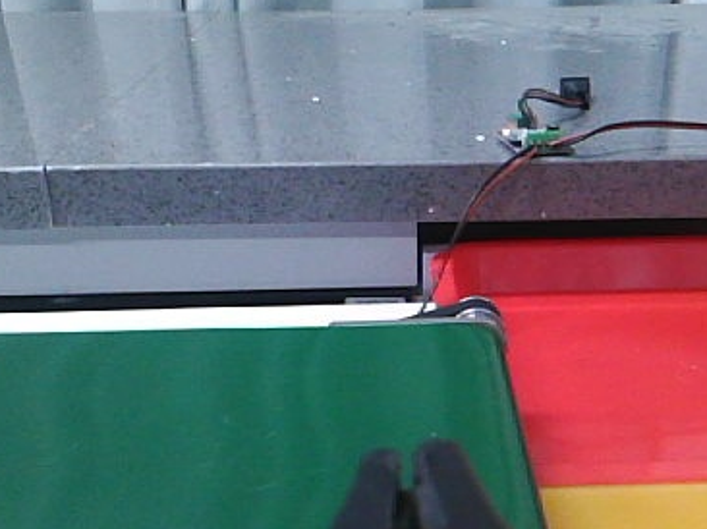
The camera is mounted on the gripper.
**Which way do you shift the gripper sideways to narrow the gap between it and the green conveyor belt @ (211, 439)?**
Left

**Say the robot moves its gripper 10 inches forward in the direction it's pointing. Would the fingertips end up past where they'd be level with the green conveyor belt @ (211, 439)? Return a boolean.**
True

